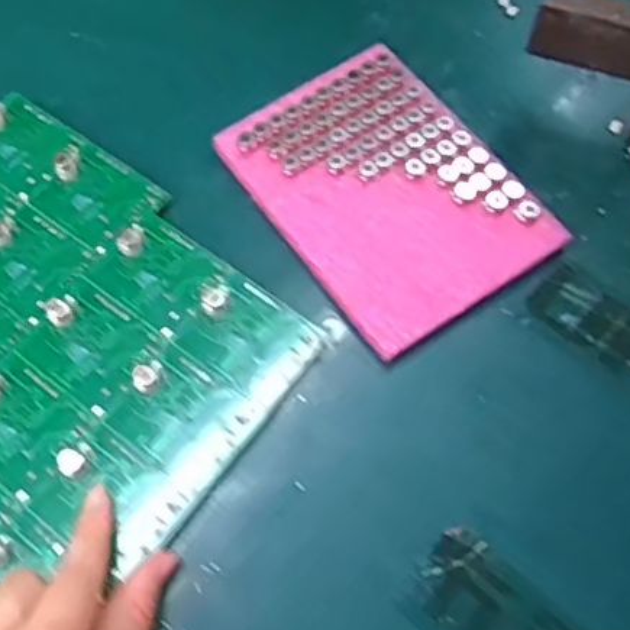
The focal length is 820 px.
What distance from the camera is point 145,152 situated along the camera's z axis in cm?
40.5

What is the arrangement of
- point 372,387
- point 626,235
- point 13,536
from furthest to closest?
1. point 626,235
2. point 372,387
3. point 13,536

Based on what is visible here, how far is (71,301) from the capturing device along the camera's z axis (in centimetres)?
36.1

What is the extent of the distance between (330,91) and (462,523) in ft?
0.703

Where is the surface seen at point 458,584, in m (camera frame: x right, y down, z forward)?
(0.055, 0.105, 0.332)

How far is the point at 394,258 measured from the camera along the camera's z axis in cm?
37.9

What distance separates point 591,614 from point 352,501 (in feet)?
0.325

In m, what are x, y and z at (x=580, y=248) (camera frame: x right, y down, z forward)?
(0.124, -0.032, 0.398)

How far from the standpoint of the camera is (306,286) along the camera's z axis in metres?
0.383

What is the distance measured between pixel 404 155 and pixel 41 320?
188 millimetres

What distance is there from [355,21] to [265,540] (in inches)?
11.26

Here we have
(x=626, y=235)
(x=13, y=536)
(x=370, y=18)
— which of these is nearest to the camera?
(x=13, y=536)

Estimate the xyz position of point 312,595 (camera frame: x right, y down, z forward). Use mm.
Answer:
(-2, 109, 325)

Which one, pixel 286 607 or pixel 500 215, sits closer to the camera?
pixel 286 607

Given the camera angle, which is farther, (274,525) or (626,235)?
(626,235)

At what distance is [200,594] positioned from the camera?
0.323m

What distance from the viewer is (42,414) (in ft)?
1.121

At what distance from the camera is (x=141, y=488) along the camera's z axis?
0.332 m

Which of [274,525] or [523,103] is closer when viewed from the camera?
[274,525]

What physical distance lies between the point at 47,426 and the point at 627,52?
300 millimetres

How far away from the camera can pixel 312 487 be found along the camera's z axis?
0.345 metres

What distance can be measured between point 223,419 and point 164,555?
60mm

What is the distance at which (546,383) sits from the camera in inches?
14.47
